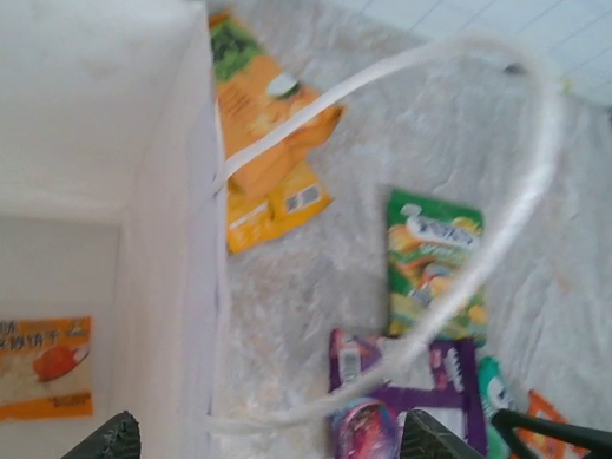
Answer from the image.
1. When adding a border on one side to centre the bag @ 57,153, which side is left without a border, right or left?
right
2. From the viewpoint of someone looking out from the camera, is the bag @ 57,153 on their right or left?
left
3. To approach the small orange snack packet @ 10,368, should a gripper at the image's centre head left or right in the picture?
left
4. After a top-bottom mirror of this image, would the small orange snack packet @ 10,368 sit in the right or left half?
left
